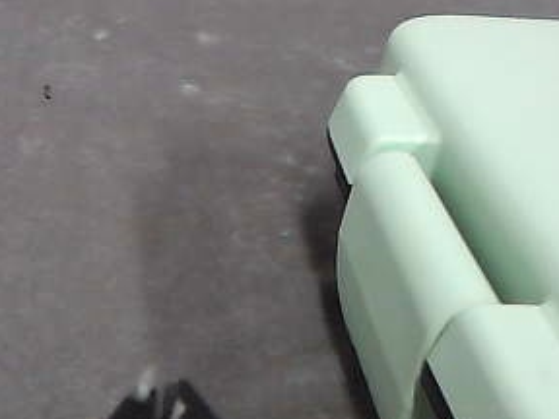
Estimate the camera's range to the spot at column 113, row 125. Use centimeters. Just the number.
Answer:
42.2
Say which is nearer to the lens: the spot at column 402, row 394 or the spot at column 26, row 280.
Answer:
spot at column 402, row 394
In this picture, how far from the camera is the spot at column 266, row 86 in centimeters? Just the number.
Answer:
48.1
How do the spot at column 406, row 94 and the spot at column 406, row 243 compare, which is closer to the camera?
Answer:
spot at column 406, row 243
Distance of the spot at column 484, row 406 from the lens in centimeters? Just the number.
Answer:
19.9
